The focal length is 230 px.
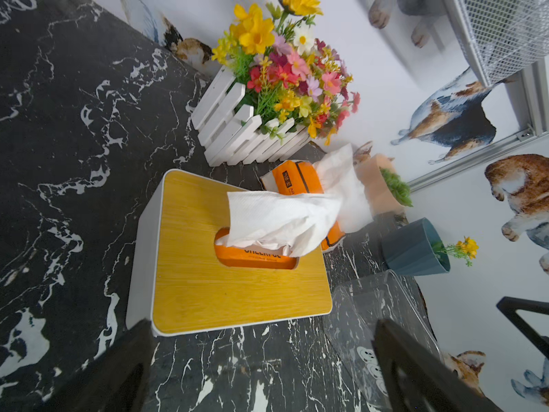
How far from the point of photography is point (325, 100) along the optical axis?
311 mm

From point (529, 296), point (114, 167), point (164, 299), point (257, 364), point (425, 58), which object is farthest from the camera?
point (529, 296)

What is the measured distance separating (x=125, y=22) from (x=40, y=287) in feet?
1.286

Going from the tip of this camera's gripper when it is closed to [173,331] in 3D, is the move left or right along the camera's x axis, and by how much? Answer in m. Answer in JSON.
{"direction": "left", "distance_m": 0.068}

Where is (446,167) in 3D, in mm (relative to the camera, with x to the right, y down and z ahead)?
(574, -121, 786)

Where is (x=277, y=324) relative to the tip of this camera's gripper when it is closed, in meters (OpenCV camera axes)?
(0.007, 0.112, 0.240)

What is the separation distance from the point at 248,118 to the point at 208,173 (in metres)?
0.109

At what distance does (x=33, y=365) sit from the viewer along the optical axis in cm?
17.1

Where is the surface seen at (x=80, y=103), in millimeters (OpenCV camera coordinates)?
(-229, -113, 261)

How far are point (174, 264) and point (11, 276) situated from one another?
0.134 metres

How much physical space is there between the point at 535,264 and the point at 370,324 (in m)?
0.565

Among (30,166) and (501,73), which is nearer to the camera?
(30,166)

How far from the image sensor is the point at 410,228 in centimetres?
61.4

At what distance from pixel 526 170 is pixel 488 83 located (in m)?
0.456

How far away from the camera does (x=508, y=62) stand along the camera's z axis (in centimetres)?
34.9

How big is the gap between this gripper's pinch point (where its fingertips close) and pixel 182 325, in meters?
0.099

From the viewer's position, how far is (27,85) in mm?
231

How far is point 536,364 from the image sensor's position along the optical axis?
565 mm

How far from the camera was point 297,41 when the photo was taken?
0.951 feet

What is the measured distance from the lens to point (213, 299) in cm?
18.7

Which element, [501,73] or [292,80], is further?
[501,73]

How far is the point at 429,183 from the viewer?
81.6 centimetres

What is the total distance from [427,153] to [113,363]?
2.864 feet

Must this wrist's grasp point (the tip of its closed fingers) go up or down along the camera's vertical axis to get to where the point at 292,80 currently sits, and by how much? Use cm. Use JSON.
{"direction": "up", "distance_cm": 17.6}

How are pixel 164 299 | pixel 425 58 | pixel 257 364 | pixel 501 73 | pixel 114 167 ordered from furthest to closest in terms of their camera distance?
1. pixel 425 58
2. pixel 501 73
3. pixel 257 364
4. pixel 114 167
5. pixel 164 299

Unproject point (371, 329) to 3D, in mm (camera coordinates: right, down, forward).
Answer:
(145, 174, 356)

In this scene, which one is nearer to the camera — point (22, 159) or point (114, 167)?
point (22, 159)
